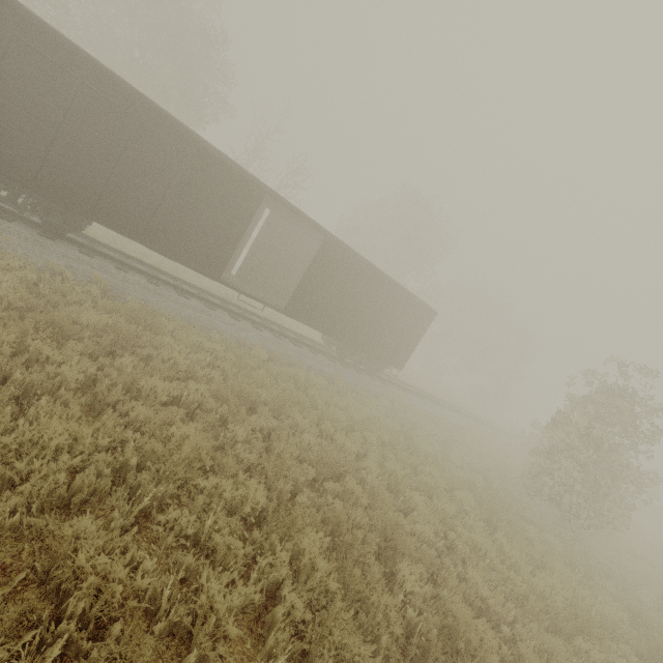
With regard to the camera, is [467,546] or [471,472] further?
[471,472]

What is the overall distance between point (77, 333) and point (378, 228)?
98.5 ft

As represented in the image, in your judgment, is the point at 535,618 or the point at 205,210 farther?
the point at 205,210

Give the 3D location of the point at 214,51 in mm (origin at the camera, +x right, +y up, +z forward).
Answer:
(-8421, 20248, 23953)

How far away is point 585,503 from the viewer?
1241 centimetres

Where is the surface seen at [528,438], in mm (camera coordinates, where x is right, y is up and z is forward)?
(15348, -8339, 25781)

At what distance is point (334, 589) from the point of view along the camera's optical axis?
12.8 ft

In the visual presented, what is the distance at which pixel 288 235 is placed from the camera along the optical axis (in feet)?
51.5

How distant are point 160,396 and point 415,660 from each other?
17.6ft

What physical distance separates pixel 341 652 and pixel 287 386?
287 inches

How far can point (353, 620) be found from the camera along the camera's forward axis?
4.20 meters

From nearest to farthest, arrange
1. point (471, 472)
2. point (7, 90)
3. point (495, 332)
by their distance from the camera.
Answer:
point (7, 90)
point (471, 472)
point (495, 332)

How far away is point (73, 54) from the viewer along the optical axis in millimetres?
8070

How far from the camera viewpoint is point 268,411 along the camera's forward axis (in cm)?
834

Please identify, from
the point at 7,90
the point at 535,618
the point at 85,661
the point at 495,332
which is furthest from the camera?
the point at 495,332

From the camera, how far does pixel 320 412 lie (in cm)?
953

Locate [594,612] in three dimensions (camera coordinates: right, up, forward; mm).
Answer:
(5833, -6247, 7363)

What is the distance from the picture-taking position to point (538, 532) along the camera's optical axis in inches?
423

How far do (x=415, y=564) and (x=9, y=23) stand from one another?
561 inches

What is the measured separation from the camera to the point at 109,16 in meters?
23.1

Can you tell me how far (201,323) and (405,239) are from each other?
24679mm

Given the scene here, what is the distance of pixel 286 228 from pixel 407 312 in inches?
280

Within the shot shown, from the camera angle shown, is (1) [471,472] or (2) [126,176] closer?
(2) [126,176]
